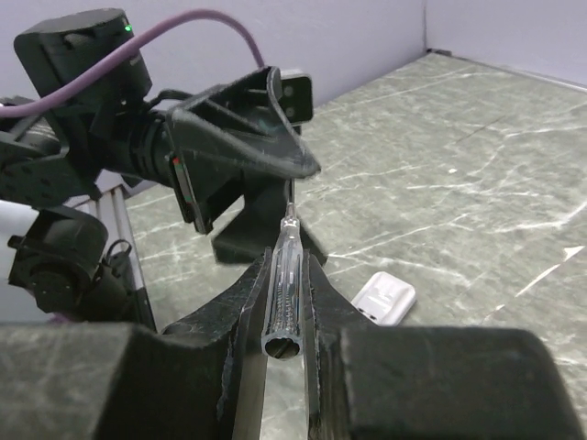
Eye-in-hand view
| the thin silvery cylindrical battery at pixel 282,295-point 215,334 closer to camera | point 215,334 |
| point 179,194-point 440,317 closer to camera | point 179,194 |
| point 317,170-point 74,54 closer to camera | point 317,170 |
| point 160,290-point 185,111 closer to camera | point 185,111 |
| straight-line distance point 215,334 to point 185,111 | 14.9 cm |
